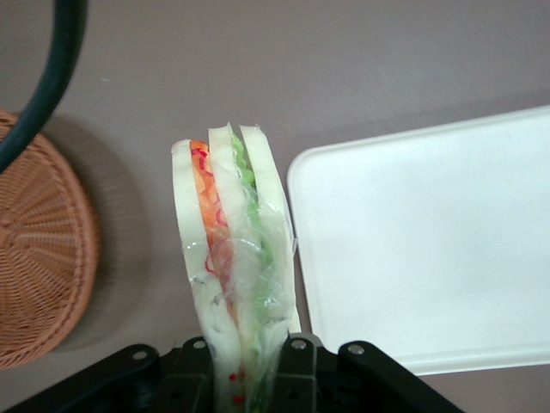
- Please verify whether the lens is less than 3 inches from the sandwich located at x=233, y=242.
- No
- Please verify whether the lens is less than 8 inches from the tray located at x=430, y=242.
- No
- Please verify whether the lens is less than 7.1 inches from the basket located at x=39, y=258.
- No
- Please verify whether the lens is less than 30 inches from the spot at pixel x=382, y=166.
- Yes
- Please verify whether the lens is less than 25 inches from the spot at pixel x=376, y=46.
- Yes
